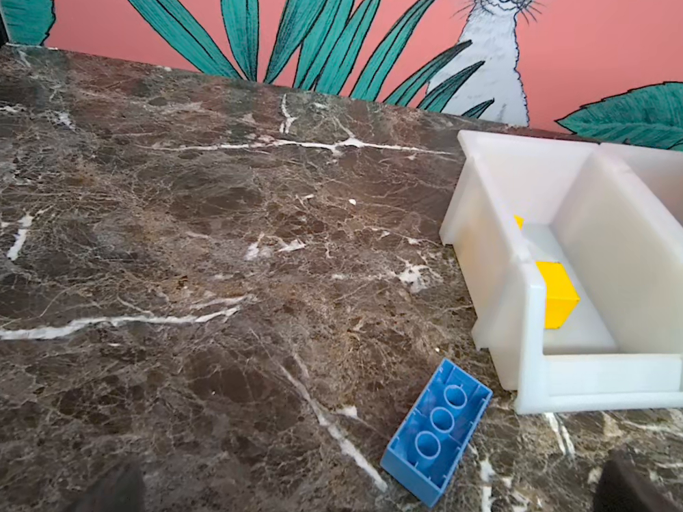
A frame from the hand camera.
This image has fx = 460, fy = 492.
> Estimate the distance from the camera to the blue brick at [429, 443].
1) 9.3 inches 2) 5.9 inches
1
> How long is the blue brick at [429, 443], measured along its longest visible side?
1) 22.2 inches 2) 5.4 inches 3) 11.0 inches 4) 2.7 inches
4
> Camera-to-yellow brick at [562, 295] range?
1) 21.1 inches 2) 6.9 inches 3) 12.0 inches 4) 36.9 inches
3
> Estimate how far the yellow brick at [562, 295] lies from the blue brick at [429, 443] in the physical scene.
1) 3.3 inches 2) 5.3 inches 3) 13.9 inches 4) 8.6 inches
2
